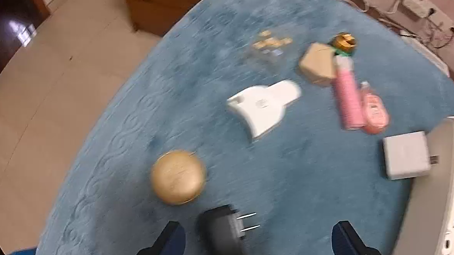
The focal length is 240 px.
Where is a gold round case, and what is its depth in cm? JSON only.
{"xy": [177, 177], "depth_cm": 21.7}
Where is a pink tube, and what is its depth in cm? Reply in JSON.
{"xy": [348, 94], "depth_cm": 27.7}
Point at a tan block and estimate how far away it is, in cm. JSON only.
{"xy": [318, 65], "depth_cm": 28.0}
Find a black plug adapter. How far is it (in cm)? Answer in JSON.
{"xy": [224, 240], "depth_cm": 20.1}
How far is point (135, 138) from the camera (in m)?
0.235
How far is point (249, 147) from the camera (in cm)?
25.4
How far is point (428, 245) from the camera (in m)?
0.191
